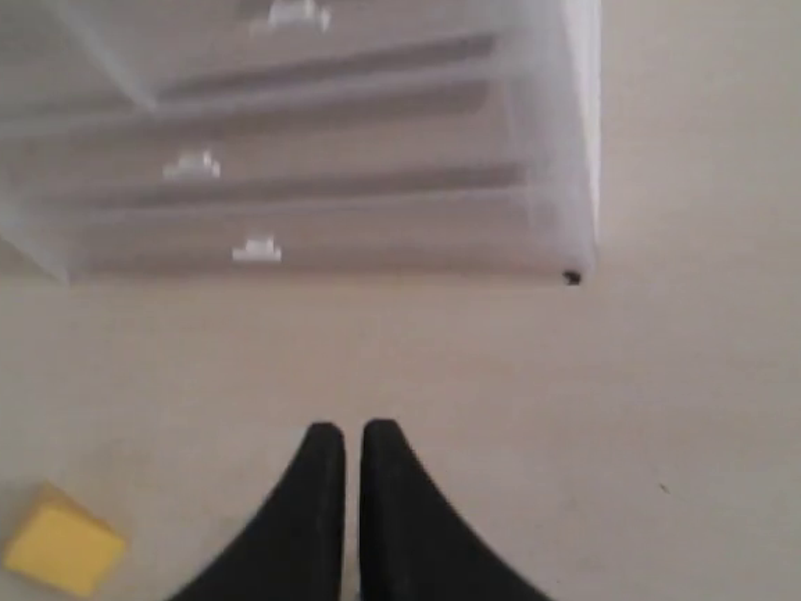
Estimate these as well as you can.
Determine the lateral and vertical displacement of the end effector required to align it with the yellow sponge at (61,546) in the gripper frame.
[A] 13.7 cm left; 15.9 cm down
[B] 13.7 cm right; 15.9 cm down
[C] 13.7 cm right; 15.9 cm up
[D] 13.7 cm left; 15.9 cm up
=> [A] 13.7 cm left; 15.9 cm down
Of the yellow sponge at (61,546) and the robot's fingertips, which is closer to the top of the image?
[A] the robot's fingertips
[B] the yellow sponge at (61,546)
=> [A] the robot's fingertips
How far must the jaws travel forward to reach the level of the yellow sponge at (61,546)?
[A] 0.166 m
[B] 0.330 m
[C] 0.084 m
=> [A] 0.166 m
